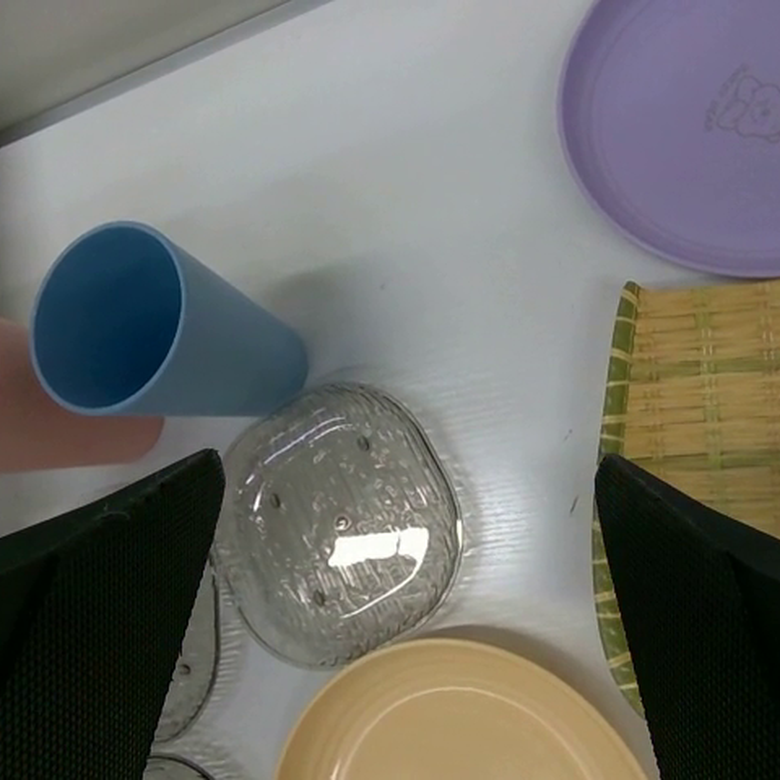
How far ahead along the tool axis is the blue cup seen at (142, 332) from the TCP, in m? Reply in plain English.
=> Measured along the approach axis, the fingertips are short of the blue cup seen at (142, 332) by 0.159 metres.
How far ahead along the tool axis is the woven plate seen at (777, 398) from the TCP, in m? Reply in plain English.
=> Measured along the approach axis, the fingertips are short of the woven plate seen at (777, 398) by 0.100 metres.
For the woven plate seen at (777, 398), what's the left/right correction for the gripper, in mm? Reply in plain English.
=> With respect to the gripper tips, the lateral displacement of the woven plate seen at (777, 398) is 162 millimetres to the right.
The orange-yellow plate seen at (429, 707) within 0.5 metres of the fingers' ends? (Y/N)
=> Y
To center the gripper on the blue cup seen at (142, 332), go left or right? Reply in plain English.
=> Relative to the gripper, the blue cup seen at (142, 332) is on the left.
